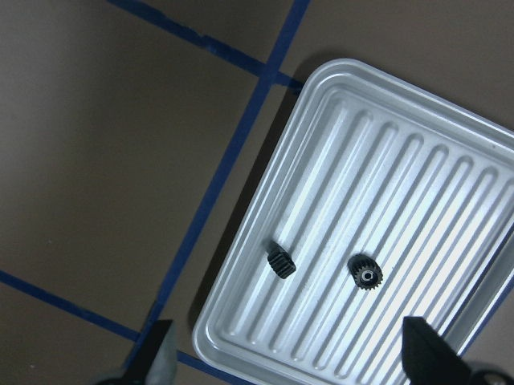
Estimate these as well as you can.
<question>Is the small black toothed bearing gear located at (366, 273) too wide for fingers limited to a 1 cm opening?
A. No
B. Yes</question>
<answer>B</answer>
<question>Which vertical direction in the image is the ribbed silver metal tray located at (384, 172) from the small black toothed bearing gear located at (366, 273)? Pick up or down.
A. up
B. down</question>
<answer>A</answer>
